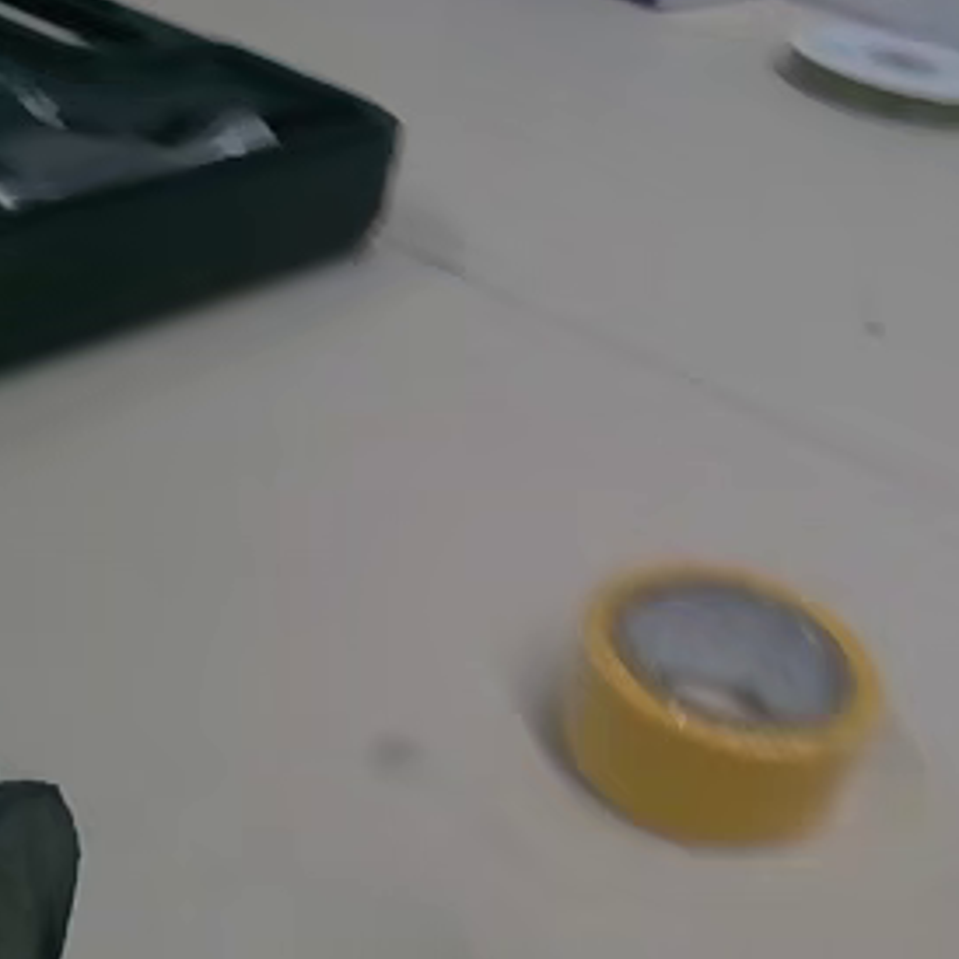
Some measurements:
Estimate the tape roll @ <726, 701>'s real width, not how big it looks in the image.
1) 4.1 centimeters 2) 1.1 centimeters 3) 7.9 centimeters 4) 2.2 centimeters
1) 4.1 centimeters

